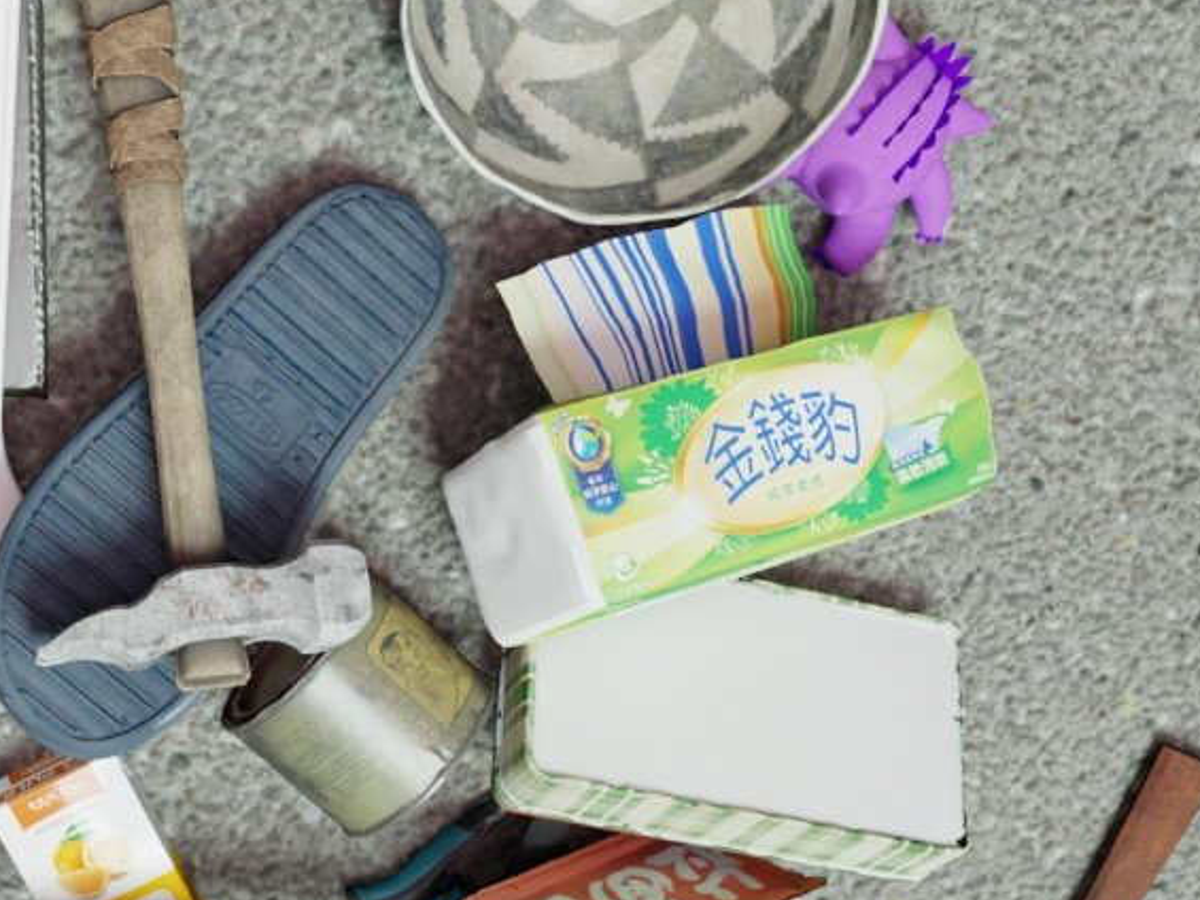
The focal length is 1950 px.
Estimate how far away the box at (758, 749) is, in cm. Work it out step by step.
Edges: (502, 668), (964, 759)
Actual size ~ 20.1 cm
Apparent size = sqrt((964 - 502)**2 + (759 - 668)**2) = 471 px
Distance from the camera = focal length * actual size / apparent size = 1950 * 20.1 / 471 = 83.2 cm
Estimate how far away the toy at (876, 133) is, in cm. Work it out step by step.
Edges: (965, 55), (823, 264)
Actual size ~ 10.3 cm
Apparent size = sqrt((965 - 823)**2 + (264 - 55)**2) = 253 px
Distance from the camera = focal length * actual size / apparent size = 1950 * 10.3 / 253 = 79.4 cm
